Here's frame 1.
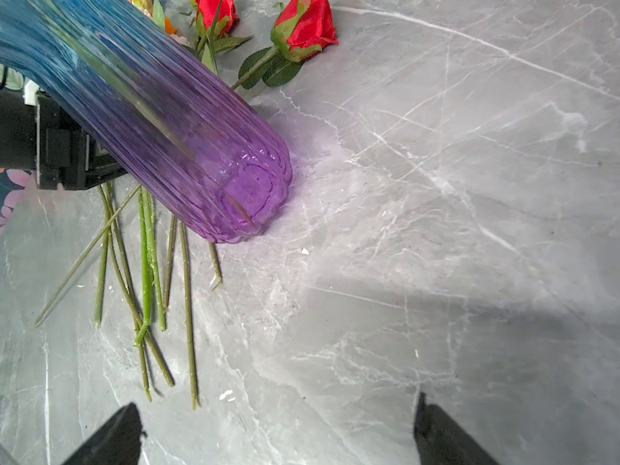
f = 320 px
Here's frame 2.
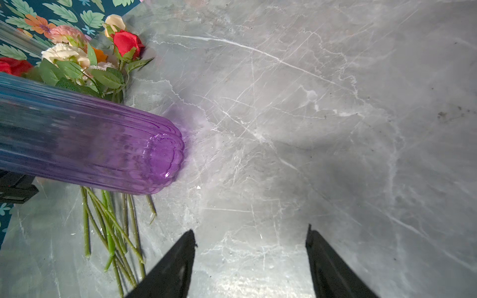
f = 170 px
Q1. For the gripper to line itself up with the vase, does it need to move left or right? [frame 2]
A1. Left

